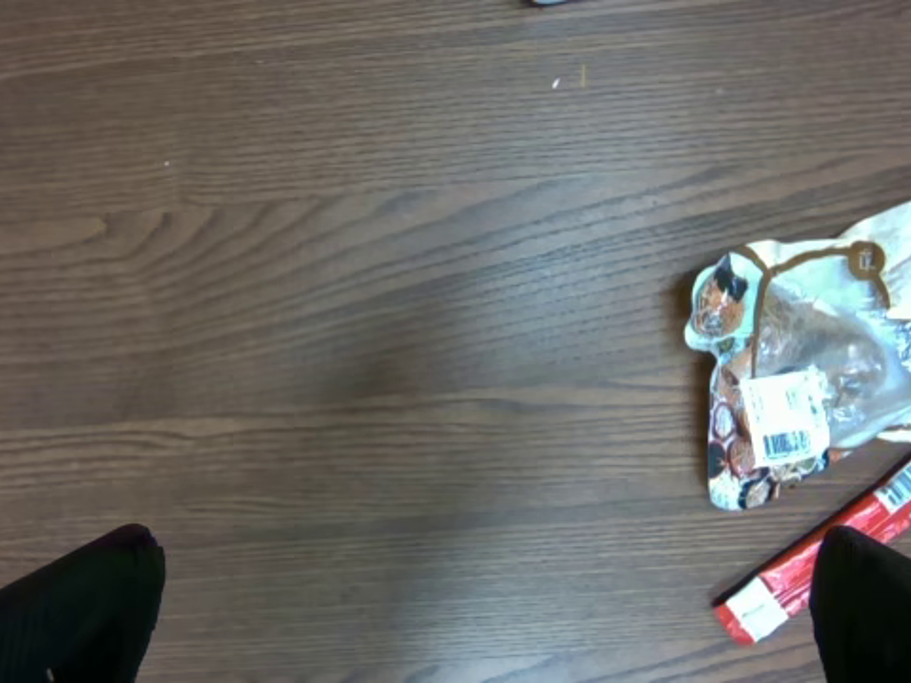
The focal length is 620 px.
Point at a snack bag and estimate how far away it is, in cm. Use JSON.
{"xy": [891, 332], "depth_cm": 34.4}
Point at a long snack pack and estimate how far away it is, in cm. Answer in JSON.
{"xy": [883, 513], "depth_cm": 35.7}
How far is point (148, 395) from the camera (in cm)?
36.6
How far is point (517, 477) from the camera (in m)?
0.368
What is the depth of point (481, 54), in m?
0.360
